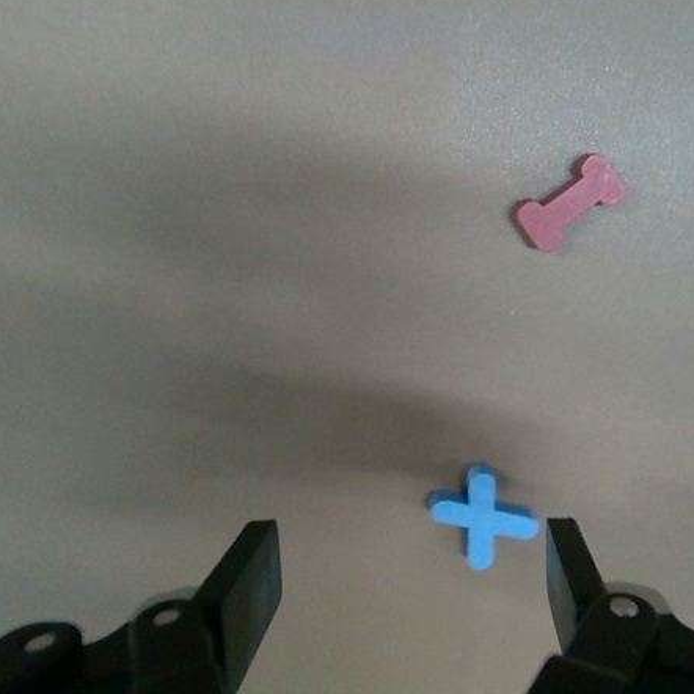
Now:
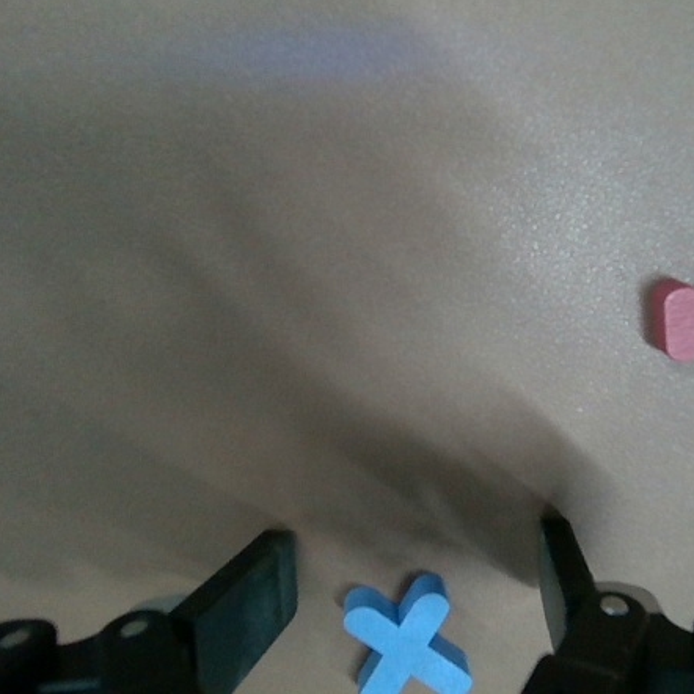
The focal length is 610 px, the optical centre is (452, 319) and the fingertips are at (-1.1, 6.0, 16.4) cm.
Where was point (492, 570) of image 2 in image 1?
[515, 446]
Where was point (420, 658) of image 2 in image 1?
[494, 520]
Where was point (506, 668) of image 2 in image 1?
[559, 505]
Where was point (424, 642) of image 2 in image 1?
[491, 508]
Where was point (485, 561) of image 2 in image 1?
[507, 440]
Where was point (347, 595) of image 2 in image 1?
[430, 500]
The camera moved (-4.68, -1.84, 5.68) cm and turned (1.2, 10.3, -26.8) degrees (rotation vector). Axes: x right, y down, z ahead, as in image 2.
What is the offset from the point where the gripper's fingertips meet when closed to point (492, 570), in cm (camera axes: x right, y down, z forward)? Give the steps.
Match in image 1: (515, 446)
Lens distortion: small
Corrected for the turn = (515, 446) rotated by (-1.2, -10.3, 26.8) degrees = (341, 449)
Disparity in x = 341 - 492 = -151 px
Pixels from centre = 341 - 452 = -111 px
Depth = (focal length * move right - pixels from centre * move ahead) / disparity = (610 * (-4.68) - (-111) * 5.68) / (-151) = (-2854.8 - (-630.48)) / (-151) = -2224.32 / (-151) = 14.7 cm
Right of the camera = (x - centre x) * depth / focal length = (492 - 452) * 14.7 / 610 = 1.0 cm
Down from the camera = (y - centre y) * depth / focal length = (570 - 319) * 14.7 / 610 = 6.0 cm
From the fingertips = (right, down, depth) - fingertips = (1.0, 6.0, 14.7) - (-1.1, 6.0, 16.4) = (2.1, 0.0, -1.7) cm
Would the fingertips close on that exact spot? maybe
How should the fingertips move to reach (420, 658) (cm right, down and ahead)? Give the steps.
Match in image 1: (494, 520)
Lens distortion: small
Corrected for the turn = (494, 520) rotated by (-1.2, -10.3, 26.8) degrees = (287, 509)
Disparity in y = 509 - 658 = -149 px
Pixels from centre = 509 - 319 = 190 px
Depth = (focal length * move down - pixels from centre * move ahead) / disparity = (610 * (-1.84) - 190 * 5.68) / (-149) = (-1122.4 - 1079.2) / (-149) = -2201.6 / (-149) = 14.8 cm
Right of the camera = (x - centre x) * depth / focal length = (420 - 452) * 14.8 / 610 = -0.8 cm
Down from the camera = (y - centre y) * depth / focal length = (658 - 319) * 14.8 / 610 = 8.2 cm
From the fingertips = (right, down, depth) - fingertips = (-0.8, 8.2, 14.8) - (-1.1, 6.0, 16.4) = (0.3, 2.2, -1.6) cm
Would the fingertips close on that exact spot? no
